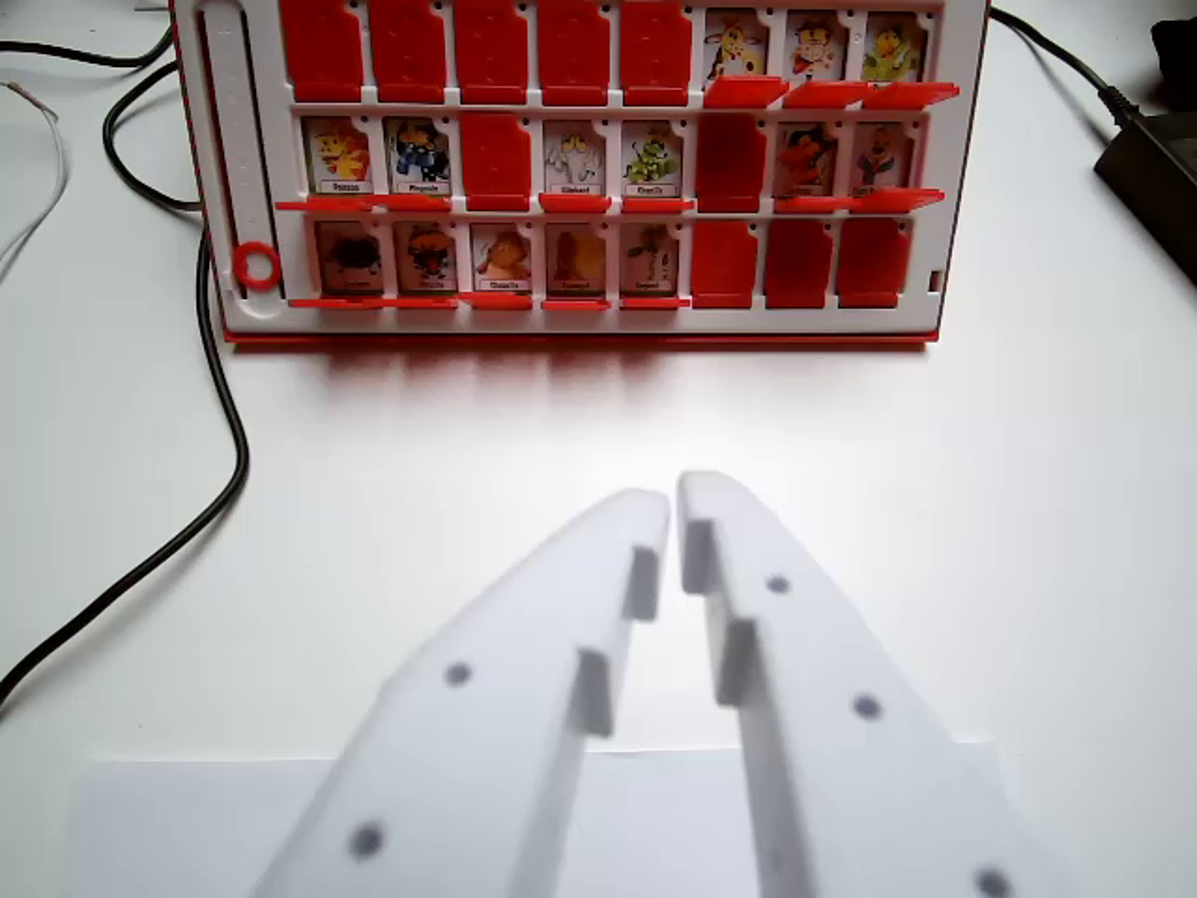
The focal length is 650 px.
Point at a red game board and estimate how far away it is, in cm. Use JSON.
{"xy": [580, 169], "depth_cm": 26.5}
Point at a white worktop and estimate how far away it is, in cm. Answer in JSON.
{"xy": [973, 431], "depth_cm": 27.3}
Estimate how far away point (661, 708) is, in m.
0.216
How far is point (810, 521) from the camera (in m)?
0.252
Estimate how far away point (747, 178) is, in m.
0.262
